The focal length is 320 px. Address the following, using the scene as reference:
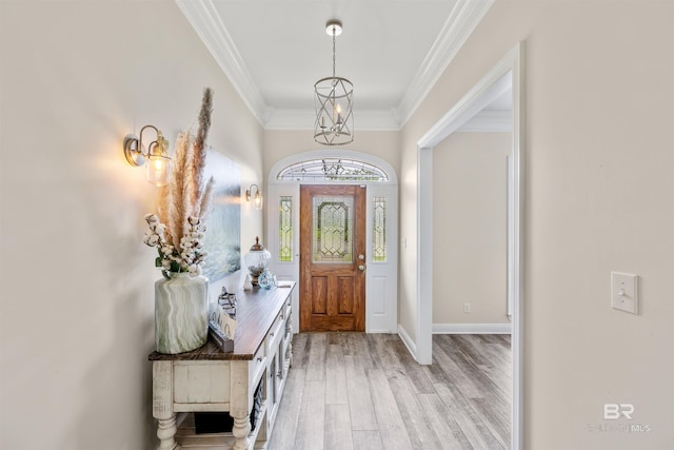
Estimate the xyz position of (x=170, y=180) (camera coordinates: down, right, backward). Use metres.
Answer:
(-0.21, -0.81, -1.57)

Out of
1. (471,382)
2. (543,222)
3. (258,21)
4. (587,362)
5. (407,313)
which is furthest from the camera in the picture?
(407,313)

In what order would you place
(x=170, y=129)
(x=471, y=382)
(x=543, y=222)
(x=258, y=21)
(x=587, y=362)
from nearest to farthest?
(x=587, y=362), (x=543, y=222), (x=170, y=129), (x=258, y=21), (x=471, y=382)

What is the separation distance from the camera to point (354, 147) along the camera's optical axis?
450cm

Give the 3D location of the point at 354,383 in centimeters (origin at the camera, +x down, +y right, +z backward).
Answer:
(150, 17, -309)

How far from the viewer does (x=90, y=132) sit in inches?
47.9

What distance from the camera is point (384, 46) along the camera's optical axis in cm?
280

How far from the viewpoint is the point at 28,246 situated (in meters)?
0.98

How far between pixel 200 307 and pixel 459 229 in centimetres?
380

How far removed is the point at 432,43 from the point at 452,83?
17.4 inches

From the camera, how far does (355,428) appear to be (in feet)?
7.93

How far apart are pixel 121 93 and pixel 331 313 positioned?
12.3 feet

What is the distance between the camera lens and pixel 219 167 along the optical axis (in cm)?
259

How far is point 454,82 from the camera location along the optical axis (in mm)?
2549

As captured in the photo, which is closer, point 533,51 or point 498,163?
point 533,51

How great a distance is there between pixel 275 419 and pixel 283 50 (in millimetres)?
3049

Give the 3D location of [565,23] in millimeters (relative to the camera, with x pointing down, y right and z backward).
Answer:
(-808, 916, -1304)

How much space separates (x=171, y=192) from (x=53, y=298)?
24.8 inches

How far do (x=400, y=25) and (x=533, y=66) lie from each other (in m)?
1.32

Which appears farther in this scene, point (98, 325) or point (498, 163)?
point (498, 163)

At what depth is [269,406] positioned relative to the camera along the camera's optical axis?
7.57 ft

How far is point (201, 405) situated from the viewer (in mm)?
1518
